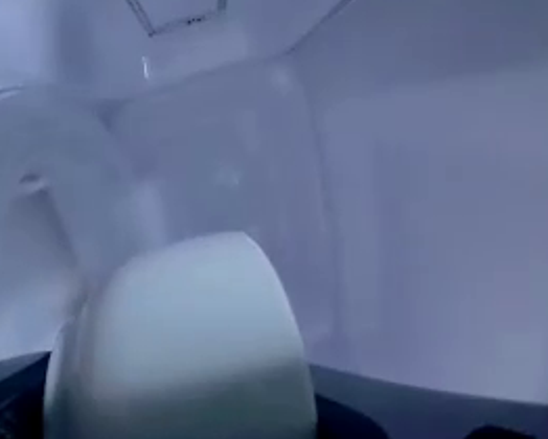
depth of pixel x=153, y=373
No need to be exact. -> 7 centimetres
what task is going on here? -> unclear from this frame
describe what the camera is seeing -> A smooth, pale rounded object sits in the foreground with dark shapes at the bottom edge, against glossy whitish-blue surfaces that look like walls or molded panels.
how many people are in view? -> There are no people in view.
